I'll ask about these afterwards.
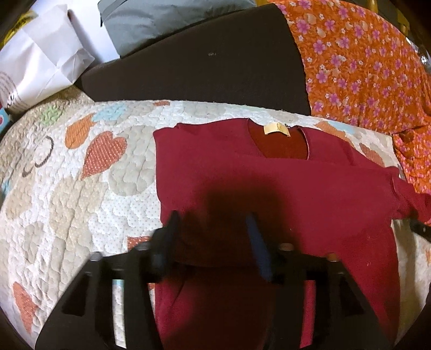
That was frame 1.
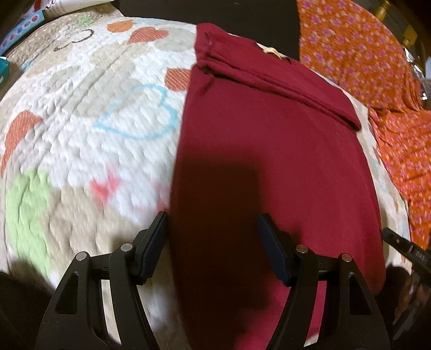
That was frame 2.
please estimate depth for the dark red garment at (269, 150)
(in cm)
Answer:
17 cm
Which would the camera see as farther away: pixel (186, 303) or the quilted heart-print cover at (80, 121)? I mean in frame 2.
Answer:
The quilted heart-print cover at (80, 121)
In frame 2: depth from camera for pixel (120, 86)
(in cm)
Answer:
17 cm
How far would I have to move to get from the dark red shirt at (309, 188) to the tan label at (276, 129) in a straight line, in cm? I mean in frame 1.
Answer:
12 cm
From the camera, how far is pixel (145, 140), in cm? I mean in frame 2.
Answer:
15 cm
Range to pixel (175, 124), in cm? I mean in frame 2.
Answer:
17 cm
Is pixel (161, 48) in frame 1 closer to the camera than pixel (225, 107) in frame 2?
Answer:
No
